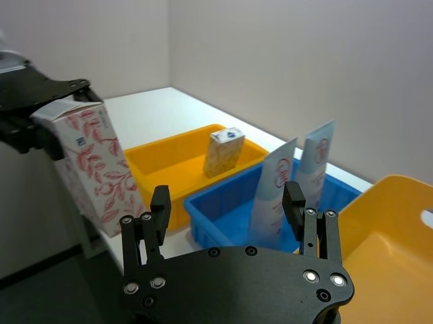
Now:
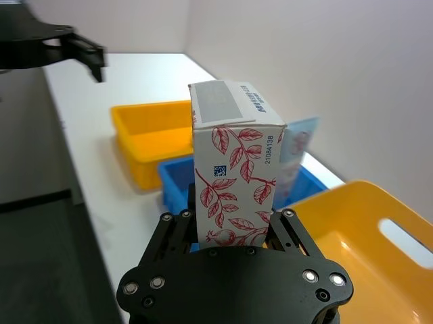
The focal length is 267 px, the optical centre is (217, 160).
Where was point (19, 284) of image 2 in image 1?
out of view
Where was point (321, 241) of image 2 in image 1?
[365, 246]
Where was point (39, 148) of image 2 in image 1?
[43, 207]
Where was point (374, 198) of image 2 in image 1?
[409, 191]
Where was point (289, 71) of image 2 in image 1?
[283, 83]
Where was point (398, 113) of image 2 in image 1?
[405, 102]
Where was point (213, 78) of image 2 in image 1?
[209, 106]
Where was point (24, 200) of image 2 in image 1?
[34, 265]
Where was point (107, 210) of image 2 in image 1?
hidden
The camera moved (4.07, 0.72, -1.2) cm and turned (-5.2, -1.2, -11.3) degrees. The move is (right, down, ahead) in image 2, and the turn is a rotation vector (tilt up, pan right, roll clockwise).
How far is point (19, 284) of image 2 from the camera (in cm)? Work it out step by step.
Same point in image 1: out of view, so can't triangulate
Depth by eye ≈ 89.9 cm
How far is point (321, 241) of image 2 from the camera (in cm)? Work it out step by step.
Same point in image 1: (365, 246)
Lens distortion: small
With the camera's turn undone = (365, 246) rotated by (5.2, 1.2, 11.3) degrees = (351, 248)
Disparity in x = 351 - 321 = 30 px
Pixels from centre = 351 - 217 = 134 px
Depth = (focal length * move right - pixels from centre * move ahead) / disparity = (267 * 4.07 - 134 * (-1.2)) / 30 = (1086.69 - (-160.8)) / 30 = 1247.49 / 30 = 41.6 cm
